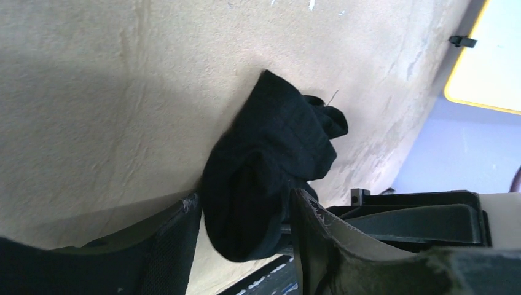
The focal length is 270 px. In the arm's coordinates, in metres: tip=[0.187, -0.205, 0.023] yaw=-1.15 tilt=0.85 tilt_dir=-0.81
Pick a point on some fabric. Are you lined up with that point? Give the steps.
Fabric: at (274, 153)
Spot straight below the gripper: (250, 194)
Offset right in the picture ≈ 0.023 m
Offset up in the picture ≈ 0.016 m
Picture right, in the arm's axes = (cos(yaw), sin(yaw)) = (cos(-1.15), sin(-1.15)) = (0.408, -0.913)
Picture up, in the arm's axes = (-sin(yaw), cos(yaw)) = (0.913, 0.408)
Move = offset right · picture right + offset up · picture up = 0.023 · (0.408, -0.913) + 0.016 · (0.913, 0.408) = (0.024, -0.014) m
Goal = tip + move = (0.187, -0.205) + (0.024, -0.014) = (0.211, -0.219) m
Length of the move = √(0.024² + (-0.014)²) = 0.028 m
Lined up (within 0.02 m)? 0.028 ≥ 0.02, so no
